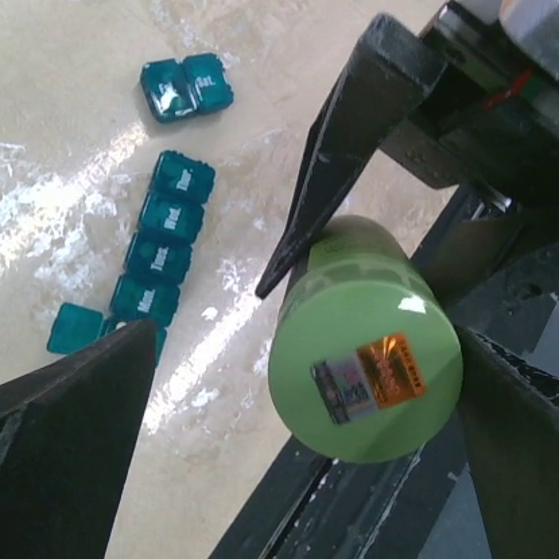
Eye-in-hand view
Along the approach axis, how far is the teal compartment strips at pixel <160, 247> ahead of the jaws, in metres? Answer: 0.147
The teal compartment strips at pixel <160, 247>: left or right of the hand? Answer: left
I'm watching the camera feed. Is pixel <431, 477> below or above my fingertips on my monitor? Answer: below
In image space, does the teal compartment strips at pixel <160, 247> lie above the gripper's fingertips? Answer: yes
